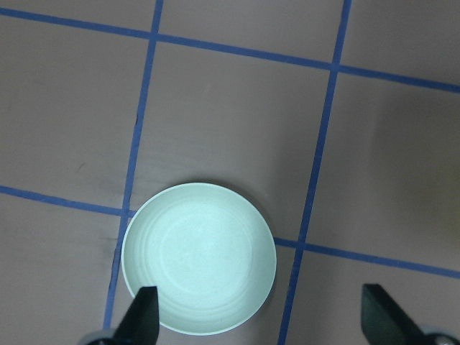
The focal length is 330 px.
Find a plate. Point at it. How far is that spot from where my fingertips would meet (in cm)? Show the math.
Where the fingertips would meet: at (257, 293), depth ~ 16.0 cm
Plate: at (198, 244), depth ~ 45.0 cm
Ahead = object depth - fingertip depth = 45.0 - 16.0 = 29.0 cm
Right of the fingertips ~ -5.8 cm
Down from the fingertips ~ 3.9 cm
Straight-line distance = sqrt(ahead**2 + right**2 + down**2) = sqrt(29.0**2 + (-5.8)**2 + 3.9**2) = 29.8 cm
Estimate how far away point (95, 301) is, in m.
0.465
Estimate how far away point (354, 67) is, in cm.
43.4
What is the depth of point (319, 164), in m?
0.442
